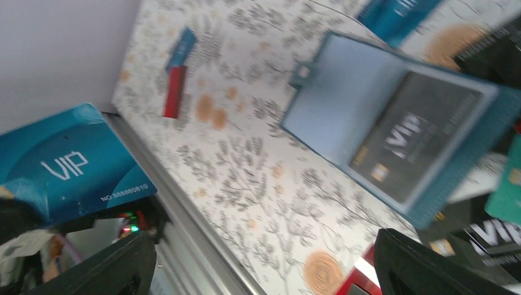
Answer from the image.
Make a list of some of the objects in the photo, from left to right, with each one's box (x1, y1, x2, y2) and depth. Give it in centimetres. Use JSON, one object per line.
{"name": "red card", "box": [163, 66, 187, 119], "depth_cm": 43.2}
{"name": "light blue card holder", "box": [281, 32, 521, 228], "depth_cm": 22.4}
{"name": "red card", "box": [336, 245, 382, 295], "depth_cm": 20.9}
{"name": "black VIP card", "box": [349, 71, 484, 204], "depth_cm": 18.0}
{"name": "black VIP card", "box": [417, 194, 521, 285], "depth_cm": 17.1}
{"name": "black VIP card", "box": [453, 15, 521, 88], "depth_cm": 16.8}

